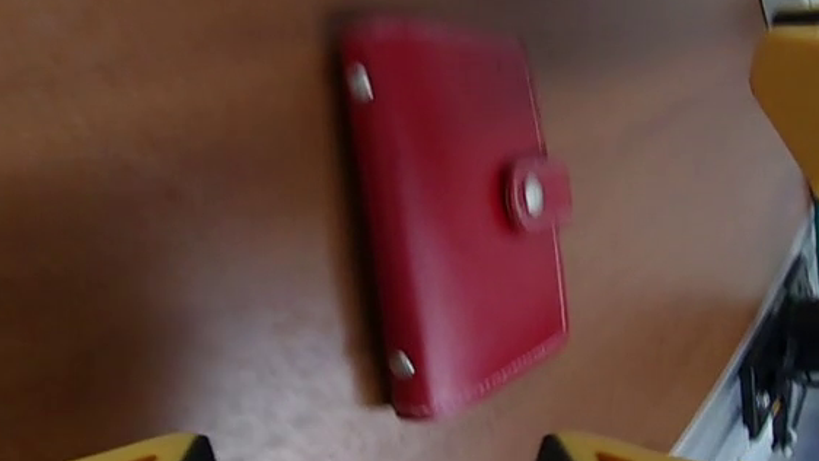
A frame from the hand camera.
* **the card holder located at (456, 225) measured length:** 106 mm
